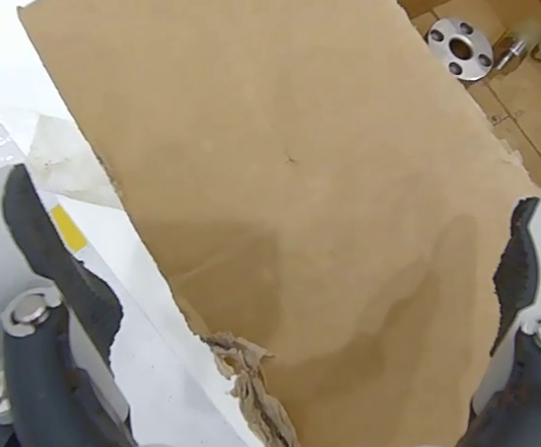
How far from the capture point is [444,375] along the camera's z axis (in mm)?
141

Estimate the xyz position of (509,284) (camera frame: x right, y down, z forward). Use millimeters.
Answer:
(55, 14, 107)

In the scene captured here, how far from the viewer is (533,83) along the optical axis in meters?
0.367

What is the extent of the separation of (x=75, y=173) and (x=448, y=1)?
0.323 meters

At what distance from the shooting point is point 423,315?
0.144 m

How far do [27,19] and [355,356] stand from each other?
0.515 feet

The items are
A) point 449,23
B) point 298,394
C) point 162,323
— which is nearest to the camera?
point 298,394

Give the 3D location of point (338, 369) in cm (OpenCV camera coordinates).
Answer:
(2.0, 4.3, 14.2)

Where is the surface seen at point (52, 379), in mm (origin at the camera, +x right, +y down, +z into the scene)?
(-34, 24, 75)

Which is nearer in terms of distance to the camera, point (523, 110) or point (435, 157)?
point (435, 157)

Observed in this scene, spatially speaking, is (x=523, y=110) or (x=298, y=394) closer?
(x=298, y=394)

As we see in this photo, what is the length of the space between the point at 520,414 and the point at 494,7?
41.0 cm

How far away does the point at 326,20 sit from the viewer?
0.160m

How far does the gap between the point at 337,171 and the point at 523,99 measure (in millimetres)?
288

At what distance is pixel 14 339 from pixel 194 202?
78 mm

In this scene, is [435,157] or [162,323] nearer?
[435,157]

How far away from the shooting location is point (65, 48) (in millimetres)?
158

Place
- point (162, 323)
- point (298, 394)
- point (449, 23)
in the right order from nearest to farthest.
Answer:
point (298, 394), point (162, 323), point (449, 23)

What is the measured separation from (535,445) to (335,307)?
79 millimetres

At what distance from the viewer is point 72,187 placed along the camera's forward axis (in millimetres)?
283

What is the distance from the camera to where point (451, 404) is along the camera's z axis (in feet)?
0.461

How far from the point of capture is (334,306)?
145mm

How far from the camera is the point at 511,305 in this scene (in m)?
0.098
